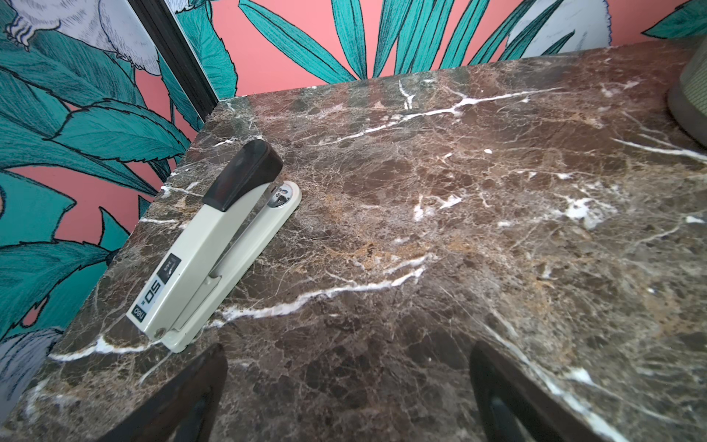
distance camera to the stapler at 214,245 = 17.5cm
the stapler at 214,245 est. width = 5.2cm
